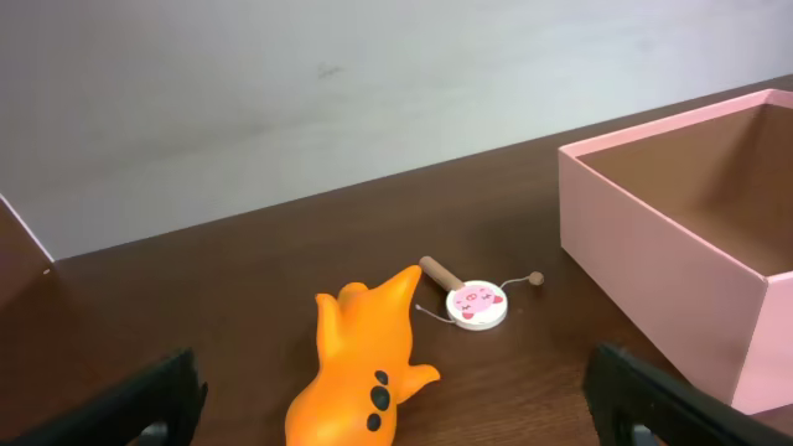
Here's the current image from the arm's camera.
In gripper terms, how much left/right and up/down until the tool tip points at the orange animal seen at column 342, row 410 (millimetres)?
left: 29 millimetres, then down: 109 millimetres
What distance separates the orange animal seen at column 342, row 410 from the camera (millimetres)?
~211 millimetres
